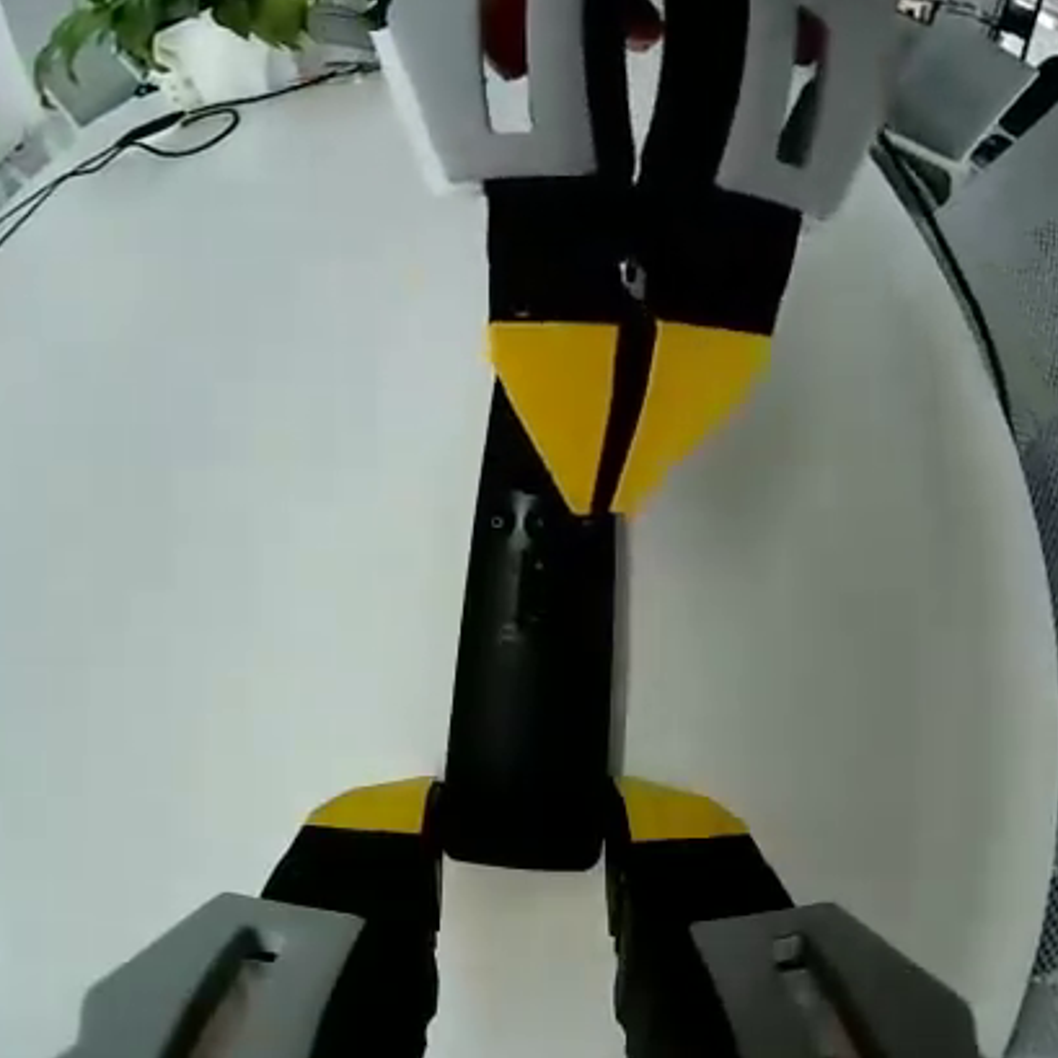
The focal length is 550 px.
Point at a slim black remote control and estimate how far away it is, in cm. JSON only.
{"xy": [529, 647], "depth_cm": 12.7}
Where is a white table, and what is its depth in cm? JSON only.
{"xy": [140, 492], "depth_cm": 16.9}
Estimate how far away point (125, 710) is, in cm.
13.2
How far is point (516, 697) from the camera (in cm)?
12.3
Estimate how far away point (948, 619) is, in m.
0.134
